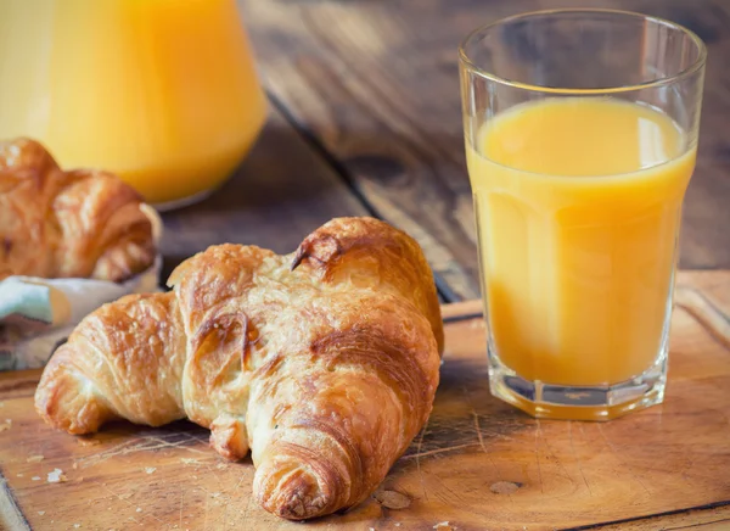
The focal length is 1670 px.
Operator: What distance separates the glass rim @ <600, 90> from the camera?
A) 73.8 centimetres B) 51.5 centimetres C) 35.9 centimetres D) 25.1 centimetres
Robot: B)
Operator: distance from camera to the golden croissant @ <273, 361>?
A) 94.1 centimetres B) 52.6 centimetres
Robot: B)
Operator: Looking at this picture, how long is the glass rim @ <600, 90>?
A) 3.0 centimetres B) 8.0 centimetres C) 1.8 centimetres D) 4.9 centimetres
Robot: B)
